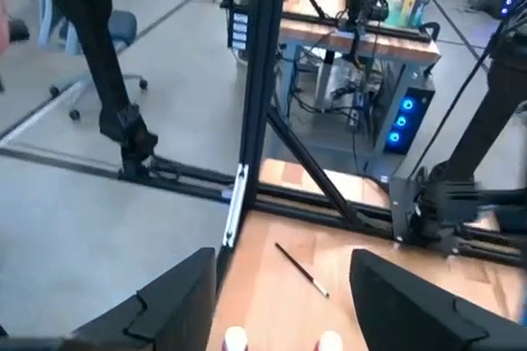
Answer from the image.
Input: Looking at the image, is the white cap located at (235, 335) situated on the gripper's left or right?
Output: left
Input: Need the left-right offset of the red paint bottle located at (328, 348) wrt the fingertips. A rough figure will do.
Output: Just about 8 centimetres right.
Input: Teleop check — nudging the hand 12 centimetres forward, would it still be short of the red paint bottle located at (328, 348)? (Y/N)
Output: Y
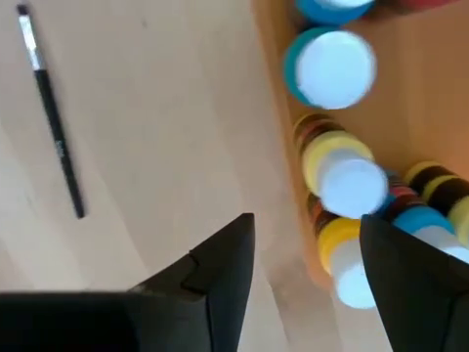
Input: Teleop check — nudging the hand 0.93 centimetres forward, would it still be short of the white cap located at (335, 64)? (Y/N)
Output: Y
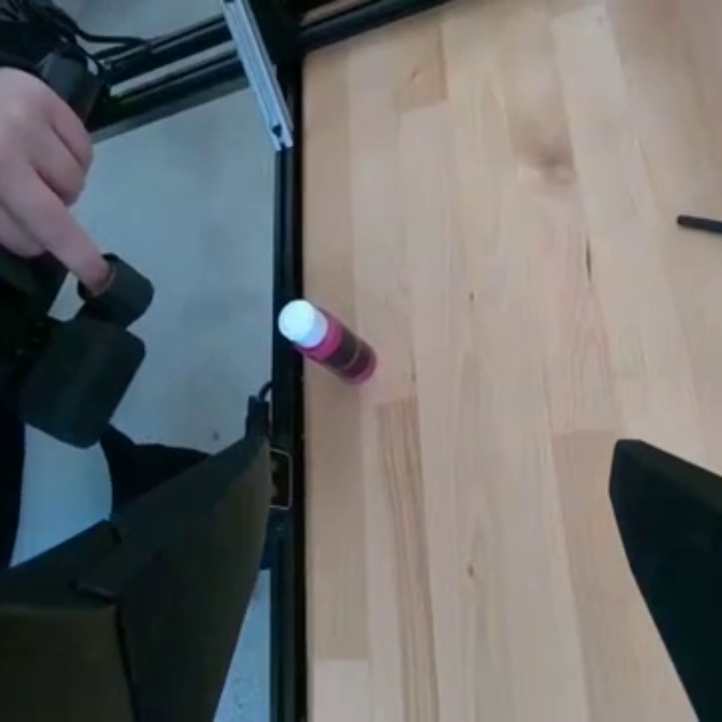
Input: Teleop check — nudging the hand 50 centimetres forward, would it still be short of the pink bottle located at (319, 337)? (Y/N)
Output: N
